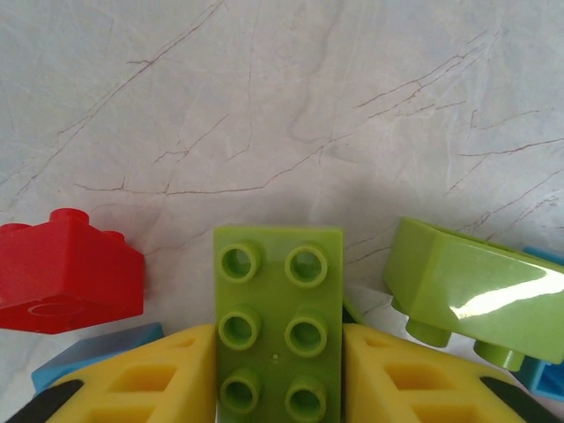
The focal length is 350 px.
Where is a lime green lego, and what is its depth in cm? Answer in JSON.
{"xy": [275, 292], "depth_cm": 8.2}
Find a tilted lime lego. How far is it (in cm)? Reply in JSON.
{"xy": [476, 286], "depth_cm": 6.9}
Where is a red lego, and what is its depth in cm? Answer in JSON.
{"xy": [66, 269], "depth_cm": 7.8}
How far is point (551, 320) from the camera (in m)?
0.068
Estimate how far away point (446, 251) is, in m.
0.069
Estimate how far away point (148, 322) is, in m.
0.112
